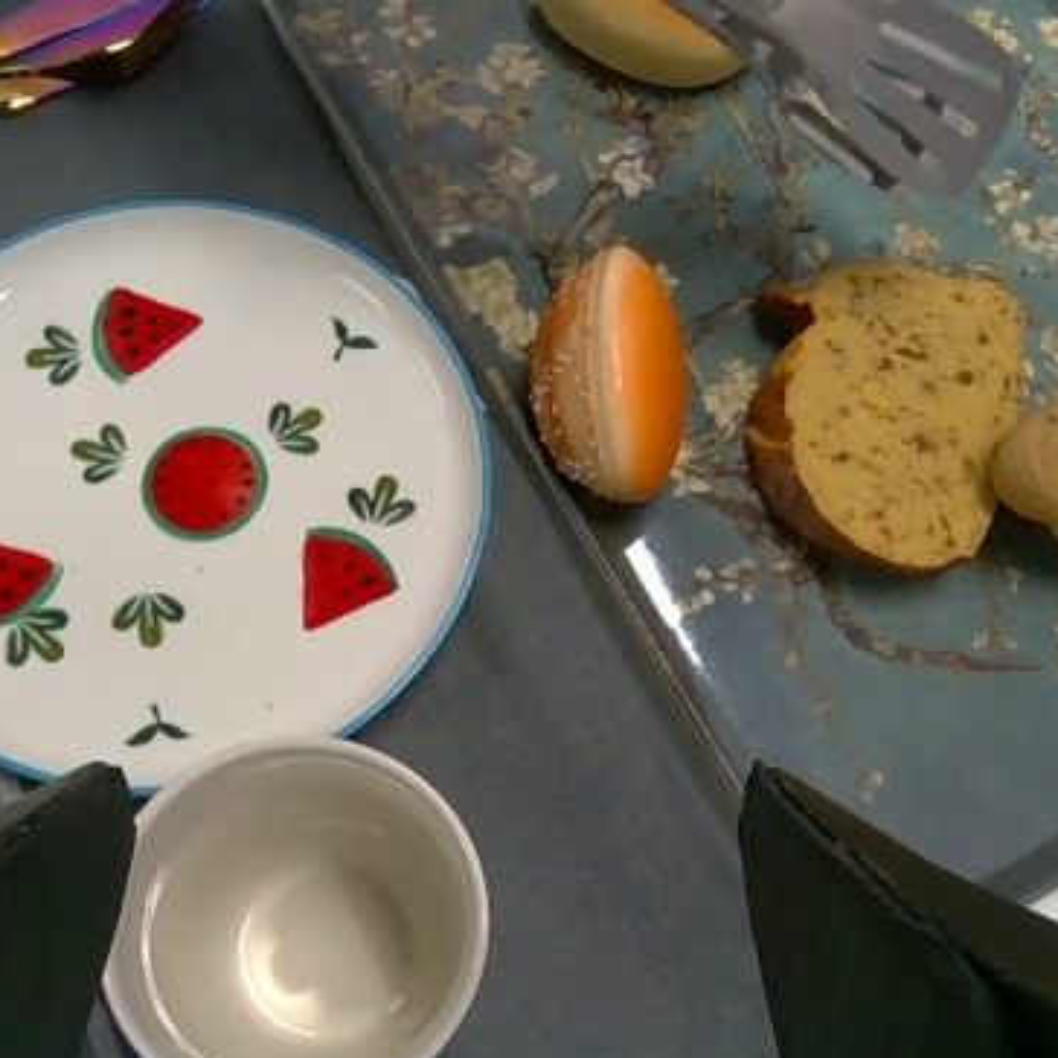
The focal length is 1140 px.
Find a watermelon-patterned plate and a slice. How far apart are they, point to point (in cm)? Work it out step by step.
Watermelon-patterned plate: at (164, 469), depth ≈ 37.3 cm
Slice: at (138, 329), depth ≈ 38.7 cm
Offset across the image ≈ 5.2 cm
Depth offset = 38.7 - 37.3 = 1.4 cm
Straight-line distance = √(offset across the image² + depth offset²) = √(5.2² + 1.4²) = 5.4 cm
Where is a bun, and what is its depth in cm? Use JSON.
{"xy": [594, 10], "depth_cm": 41.4}
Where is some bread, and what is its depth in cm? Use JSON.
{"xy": [879, 417], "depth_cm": 37.3}
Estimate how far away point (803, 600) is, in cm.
37.9
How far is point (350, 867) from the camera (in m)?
0.334
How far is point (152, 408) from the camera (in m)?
0.379
